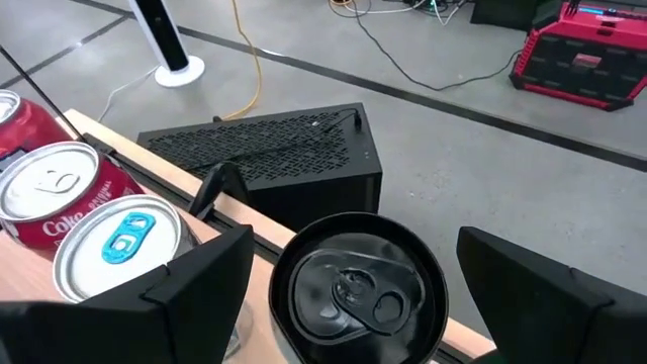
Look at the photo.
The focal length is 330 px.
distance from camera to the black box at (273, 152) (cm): 78.1
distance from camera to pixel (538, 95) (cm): 170.4
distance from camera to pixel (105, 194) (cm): 18.0
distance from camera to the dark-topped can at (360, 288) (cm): 10.1
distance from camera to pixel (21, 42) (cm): 229.5
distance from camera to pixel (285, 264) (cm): 10.9
